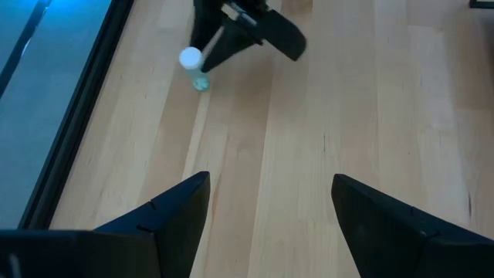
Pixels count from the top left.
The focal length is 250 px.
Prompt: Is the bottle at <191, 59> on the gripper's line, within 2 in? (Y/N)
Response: N.

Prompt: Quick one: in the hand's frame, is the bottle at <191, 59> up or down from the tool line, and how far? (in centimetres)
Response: Up: 4.7 cm.

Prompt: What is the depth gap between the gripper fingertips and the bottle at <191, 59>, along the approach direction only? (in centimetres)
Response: 21.3 cm.

